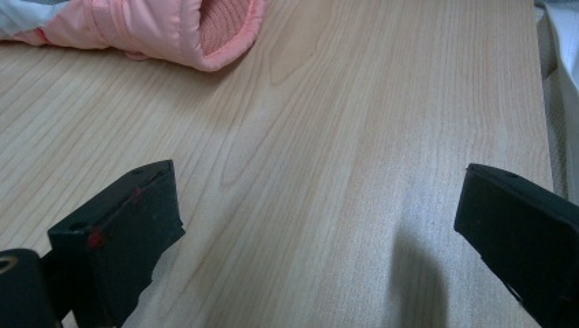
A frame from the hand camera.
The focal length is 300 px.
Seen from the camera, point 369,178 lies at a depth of 0.122 metres.
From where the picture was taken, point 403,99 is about 0.143 metres away.
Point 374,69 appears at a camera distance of 0.153 metres.
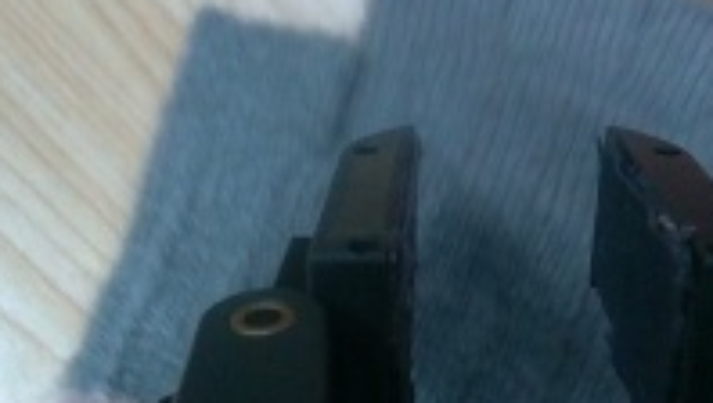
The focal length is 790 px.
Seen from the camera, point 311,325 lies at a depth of 0.069 metres.
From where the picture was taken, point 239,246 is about 0.130 metres away.
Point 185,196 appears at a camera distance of 0.135 metres.
